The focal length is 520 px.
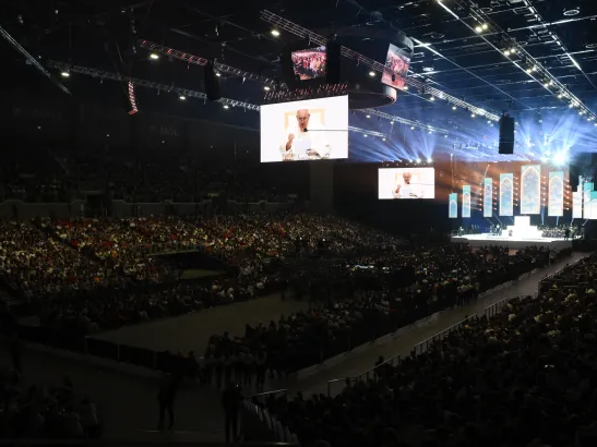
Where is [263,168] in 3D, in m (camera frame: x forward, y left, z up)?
(41.97, 2.81, 4.47)

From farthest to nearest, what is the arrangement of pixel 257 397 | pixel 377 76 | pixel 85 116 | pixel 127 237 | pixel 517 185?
pixel 517 185 > pixel 85 116 > pixel 127 237 > pixel 377 76 > pixel 257 397

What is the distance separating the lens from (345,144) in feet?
57.5

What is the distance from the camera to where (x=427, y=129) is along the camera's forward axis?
1538 inches

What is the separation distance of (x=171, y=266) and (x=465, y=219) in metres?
26.7

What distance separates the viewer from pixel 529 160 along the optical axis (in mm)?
37832

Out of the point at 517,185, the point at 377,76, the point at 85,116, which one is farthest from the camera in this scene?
the point at 517,185

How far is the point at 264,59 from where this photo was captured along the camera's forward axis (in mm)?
24195

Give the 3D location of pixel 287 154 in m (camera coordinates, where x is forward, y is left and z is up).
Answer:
(18.79, 0.39, 2.52)

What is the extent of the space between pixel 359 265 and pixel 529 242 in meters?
16.8

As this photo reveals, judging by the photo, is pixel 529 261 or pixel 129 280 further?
pixel 529 261

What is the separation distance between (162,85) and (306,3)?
496 inches

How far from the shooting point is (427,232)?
39.5 meters

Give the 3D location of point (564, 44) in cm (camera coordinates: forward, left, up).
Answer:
(2001, -1058, 713)

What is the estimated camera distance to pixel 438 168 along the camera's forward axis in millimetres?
38987

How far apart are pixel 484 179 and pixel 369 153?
942 centimetres

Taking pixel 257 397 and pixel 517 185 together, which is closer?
pixel 257 397

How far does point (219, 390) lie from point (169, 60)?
66.6 ft

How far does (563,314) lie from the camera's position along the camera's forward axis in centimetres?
991

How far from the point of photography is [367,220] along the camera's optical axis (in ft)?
137

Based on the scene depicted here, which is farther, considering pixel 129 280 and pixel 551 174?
pixel 551 174

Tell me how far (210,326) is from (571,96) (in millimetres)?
22635

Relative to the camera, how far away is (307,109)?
18201mm
